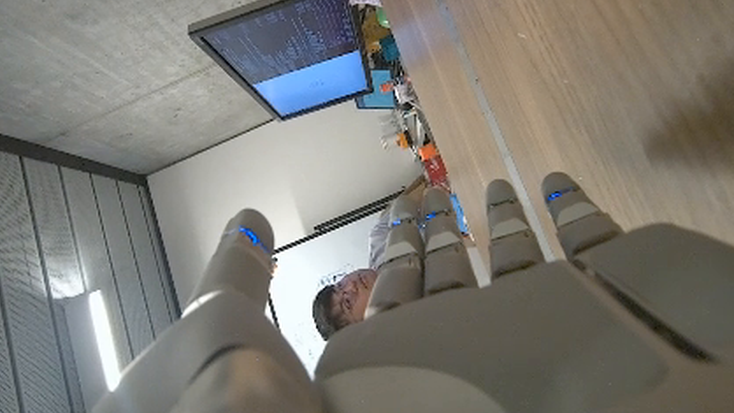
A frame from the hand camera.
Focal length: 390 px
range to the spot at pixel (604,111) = 0.18 m
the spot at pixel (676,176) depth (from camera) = 0.16 m
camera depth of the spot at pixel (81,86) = 1.51 m
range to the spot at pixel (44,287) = 1.56 m
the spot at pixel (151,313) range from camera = 2.12 m
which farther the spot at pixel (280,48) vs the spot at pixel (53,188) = the spot at pixel (53,188)
